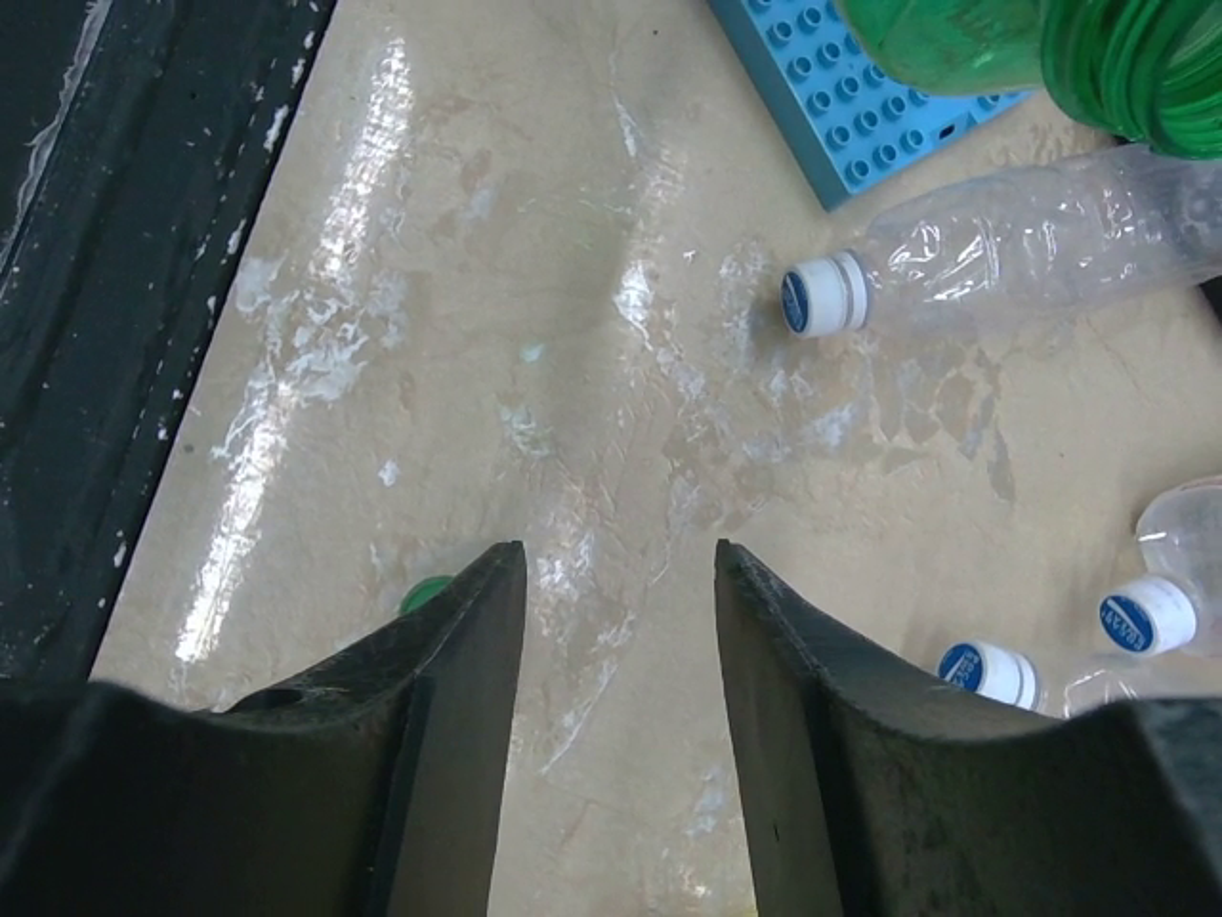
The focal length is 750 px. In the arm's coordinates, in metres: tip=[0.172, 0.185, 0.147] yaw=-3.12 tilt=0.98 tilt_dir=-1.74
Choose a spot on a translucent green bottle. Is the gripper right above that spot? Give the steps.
Translucent green bottle: pixel (1131, 67)
Going straight down, the gripper lands at: (523, 544)
Error right in the image ~ 0.035 m
Error up in the image ~ 0.057 m
Image right, in the arm's axes = (cos(yaw), sin(yaw)) = (cos(-3.12), sin(-3.12)) = (-1.000, -0.022)
Image up, in the arm's axes = (-sin(yaw), cos(yaw)) = (0.022, -1.000)
Move = error right * image right + error up * image up = 0.035 * (-1.000, -0.022) + 0.057 * (0.022, -1.000) = (-0.034, -0.058) m
New position = tip + move = (0.172, 0.185) + (-0.034, -0.058) = (0.138, 0.127) m
Distance to move = sqrt((-0.034)**2 + (-0.058)**2) = 0.067 m
Lined up (within 0.02 m)? 0.067 >= 0.02, so no
